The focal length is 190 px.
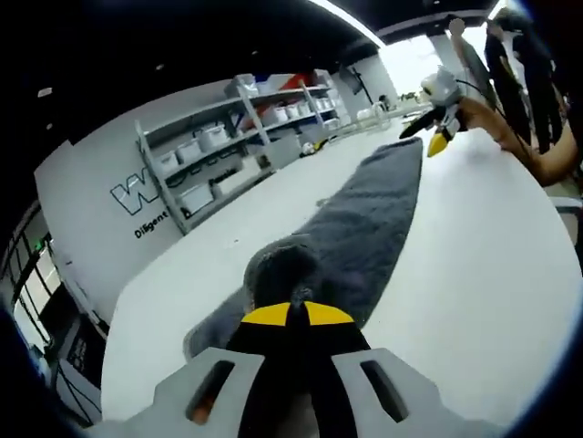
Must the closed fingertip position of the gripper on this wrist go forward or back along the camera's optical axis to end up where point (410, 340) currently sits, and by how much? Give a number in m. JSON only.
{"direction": "back", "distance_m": 0.026}

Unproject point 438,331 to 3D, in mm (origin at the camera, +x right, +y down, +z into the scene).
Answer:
(101, 80, 91)

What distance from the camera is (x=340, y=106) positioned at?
4463 mm

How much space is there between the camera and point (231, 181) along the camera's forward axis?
93.20 inches

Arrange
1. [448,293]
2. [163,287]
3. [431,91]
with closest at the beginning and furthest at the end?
[448,293], [431,91], [163,287]

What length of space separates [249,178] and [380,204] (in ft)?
8.093

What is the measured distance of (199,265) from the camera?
1.351ft

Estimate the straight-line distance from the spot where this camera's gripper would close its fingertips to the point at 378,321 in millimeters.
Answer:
76

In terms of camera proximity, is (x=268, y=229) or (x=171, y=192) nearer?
(x=268, y=229)

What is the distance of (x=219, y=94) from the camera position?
2.666 m

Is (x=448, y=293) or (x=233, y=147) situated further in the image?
(x=233, y=147)

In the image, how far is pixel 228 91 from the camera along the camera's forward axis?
8.300 feet

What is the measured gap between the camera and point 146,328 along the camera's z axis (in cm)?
24.8

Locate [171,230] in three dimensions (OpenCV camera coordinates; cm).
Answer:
(-161.7, 15.5, 215.5)

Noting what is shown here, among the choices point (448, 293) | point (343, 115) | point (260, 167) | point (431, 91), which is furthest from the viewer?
point (343, 115)

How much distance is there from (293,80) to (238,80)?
2318 mm

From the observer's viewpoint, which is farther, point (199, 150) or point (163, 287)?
point (199, 150)

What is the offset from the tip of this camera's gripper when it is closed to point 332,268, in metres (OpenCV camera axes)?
(0.042, 0.002, 0.072)

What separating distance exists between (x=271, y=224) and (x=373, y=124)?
0.989 meters

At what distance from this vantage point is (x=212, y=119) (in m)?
2.586

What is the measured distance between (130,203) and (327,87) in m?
4.701

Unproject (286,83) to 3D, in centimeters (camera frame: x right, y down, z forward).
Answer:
(-21.5, -321.1, 380.0)

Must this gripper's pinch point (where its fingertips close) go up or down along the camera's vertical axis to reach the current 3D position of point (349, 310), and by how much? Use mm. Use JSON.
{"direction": "down", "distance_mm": 27}

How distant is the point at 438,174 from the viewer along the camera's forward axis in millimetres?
273

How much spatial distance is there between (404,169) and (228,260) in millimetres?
403

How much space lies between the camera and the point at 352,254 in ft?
0.673

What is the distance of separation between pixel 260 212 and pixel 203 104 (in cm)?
296.4
